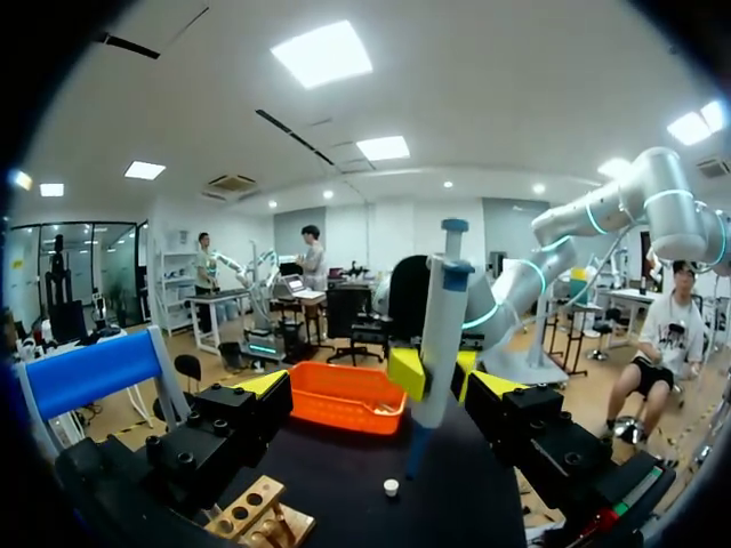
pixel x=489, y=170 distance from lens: 3.20 metres
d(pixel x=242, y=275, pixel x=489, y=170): 3.78 metres
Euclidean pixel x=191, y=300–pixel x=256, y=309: 1.01 metres
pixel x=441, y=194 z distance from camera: 4.84 metres
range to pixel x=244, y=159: 2.65 metres
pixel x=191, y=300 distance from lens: 2.54 metres
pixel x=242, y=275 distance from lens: 2.51 metres
